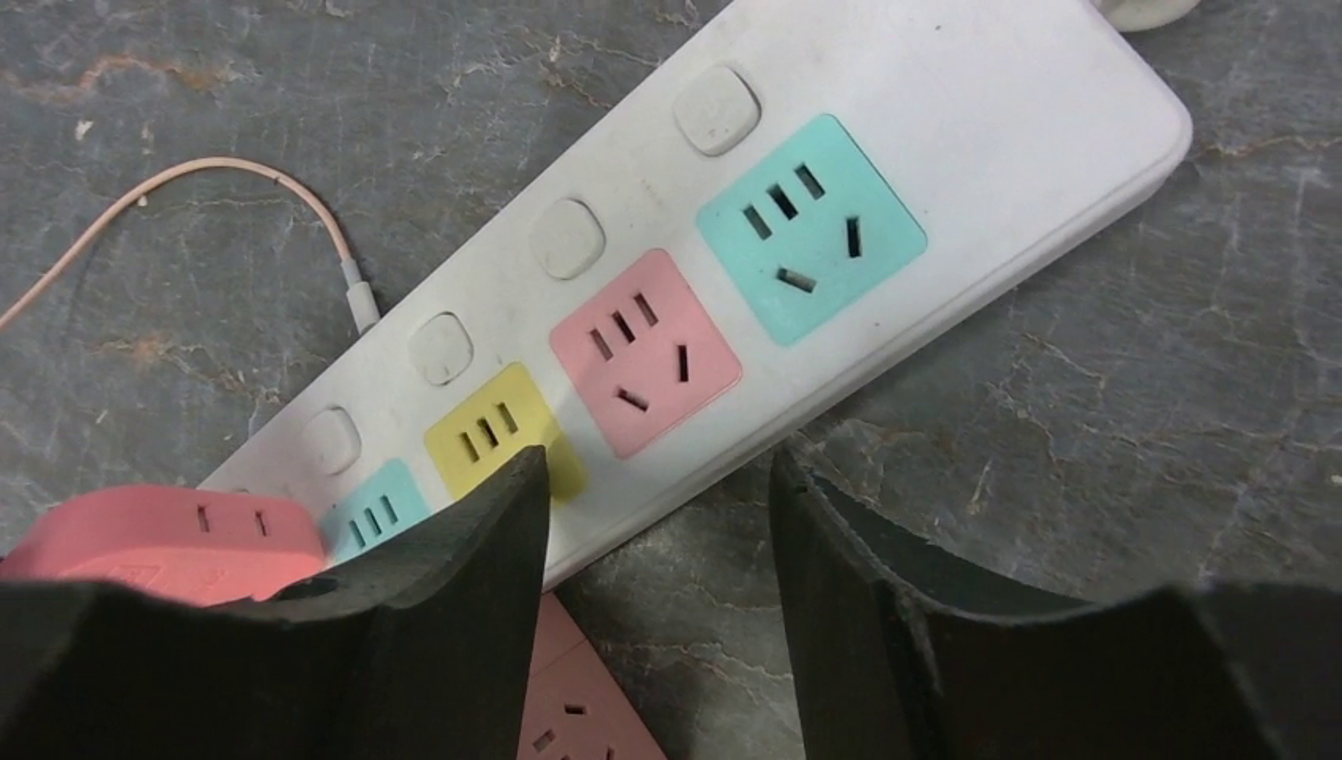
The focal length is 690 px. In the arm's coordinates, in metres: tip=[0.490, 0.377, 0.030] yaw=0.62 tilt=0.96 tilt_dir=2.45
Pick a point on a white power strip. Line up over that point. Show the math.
White power strip: at (869, 151)
Spot straight below the gripper: (660, 459)
Gap right in the picture ≈ 0.045 m
Gap up in the picture ≈ 0.058 m
Picture right, in the arm's axes = (cos(yaw), sin(yaw)) = (cos(0.62), sin(0.62)) = (0.814, 0.581)
Picture up, in the arm's axes = (-sin(yaw), cos(yaw)) = (-0.581, 0.814)
Move = gap right × picture right + gap up × picture up = 0.045 × (0.814, 0.581) + 0.058 × (-0.581, 0.814) = (0.003, 0.073) m
New position = tip + move = (0.490, 0.377) + (0.003, 0.073) = (0.493, 0.450) m
Length of the move = √(0.003² + 0.073²) = 0.073 m
Lined up already (within 0.02 m)? 0.073 ≥ 0.02, so no
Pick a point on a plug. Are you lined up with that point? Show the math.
Plug: at (203, 547)
Spot straight below the gripper: (660, 459)
Gap right in the picture ≈ -0.086 m
Gap up in the picture ≈ -0.017 m
Picture right, in the arm's axes = (cos(yaw), sin(yaw)) = (cos(0.62), sin(0.62)) = (0.814, 0.581)
Picture up, in the arm's axes = (-sin(yaw), cos(yaw)) = (-0.581, 0.814)
Move = gap right × picture right + gap up × picture up = -0.086 × (0.814, 0.581) + (-0.017) × (-0.581, 0.814) = (-0.060, -0.064) m
New position = tip + move = (0.490, 0.377) + (-0.060, -0.064) = (0.430, 0.313) m
Length of the move = √((-0.060)² + (-0.064)²) = 0.088 m
Lined up (within 0.02 m)? 0.088 ≥ 0.02, so no
